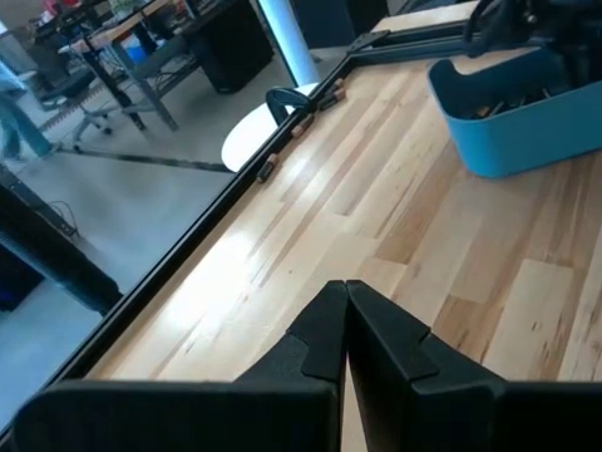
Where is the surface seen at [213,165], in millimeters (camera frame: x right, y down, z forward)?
(-576, -404, 2726)

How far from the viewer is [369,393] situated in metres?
0.08

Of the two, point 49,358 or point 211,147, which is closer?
point 49,358

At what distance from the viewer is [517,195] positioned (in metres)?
0.36

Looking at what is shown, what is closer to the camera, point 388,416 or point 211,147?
point 388,416

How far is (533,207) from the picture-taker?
1.129ft

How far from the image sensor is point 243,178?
565mm

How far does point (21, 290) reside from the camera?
8.100ft

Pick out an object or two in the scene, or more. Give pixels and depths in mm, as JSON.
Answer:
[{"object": "teal bin", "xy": [561, 107], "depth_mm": 322}]

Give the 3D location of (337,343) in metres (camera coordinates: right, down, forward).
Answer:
(0.006, 0.020, 0.069)

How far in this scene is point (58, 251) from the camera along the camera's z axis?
1419 mm

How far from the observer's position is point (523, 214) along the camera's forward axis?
344 millimetres

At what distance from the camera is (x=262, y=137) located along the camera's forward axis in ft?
3.64

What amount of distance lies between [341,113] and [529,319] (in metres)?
0.41

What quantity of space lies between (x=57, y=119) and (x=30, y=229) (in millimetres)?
3755

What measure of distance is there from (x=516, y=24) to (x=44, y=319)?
8.375 ft

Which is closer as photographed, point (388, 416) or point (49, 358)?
point (388, 416)

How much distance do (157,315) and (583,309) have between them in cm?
40.3
